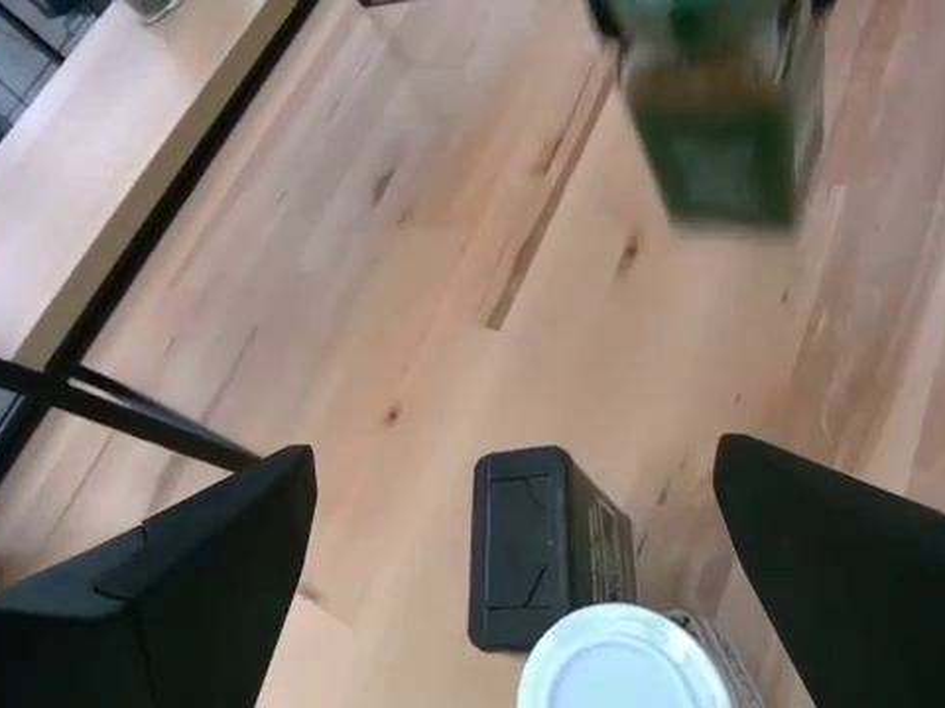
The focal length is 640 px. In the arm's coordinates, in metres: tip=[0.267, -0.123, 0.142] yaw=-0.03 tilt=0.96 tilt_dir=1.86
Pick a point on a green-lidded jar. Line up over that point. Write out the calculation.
Green-lidded jar: pixel (725, 56)
Where the gripper would land: (656, 613)
Gap right in the image ≈ 0.054 m
Gap up in the image ≈ 0.093 m
Image right, in the arm's axes = (cos(yaw), sin(yaw)) = (cos(-0.03), sin(-0.03)) = (1.000, -0.030)
Image up, in the arm's axes = (-sin(yaw), cos(yaw)) = (0.030, 1.000)
Move = gap right × image right + gap up × image up = 0.054 × (1.000, -0.030) + 0.093 × (0.030, 1.000) = (0.057, 0.091) m
Target = tip + move = (0.267, -0.123) + (0.057, 0.091) = (0.324, -0.032) m
Length of the move = √(0.057² + 0.091²) = 0.107 m
Lined up to begin with (within 0.02 m)? 0.107 ≥ 0.02, so no
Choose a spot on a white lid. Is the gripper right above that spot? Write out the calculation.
White lid: pixel (615, 657)
Where the gripper would land: (656, 613)
Gap right in the image ≈ 0.005 m (measured in the arm's xy plane; from this camera angle, the point appears left of the landing spot)
Gap up in the image ≈ -0.025 m
Image right, in the arm's axes = (cos(yaw), sin(yaw)) = (cos(-0.03), sin(-0.03)) = (1.000, -0.030)
Image up, in the arm's axes = (-sin(yaw), cos(yaw)) = (0.030, 1.000)
Move = gap right × image right + gap up × image up = 0.005 × (1.000, -0.030) + (-0.025) × (0.030, 1.000) = (0.004, -0.025) m
Target = tip + move = (0.267, -0.123) + (0.004, -0.025) = (0.271, -0.148) m
Length of the move = √(0.004² + (-0.025)²) = 0.025 m
Lined up (within 0.02 m)? 0.025 ≥ 0.02, so no
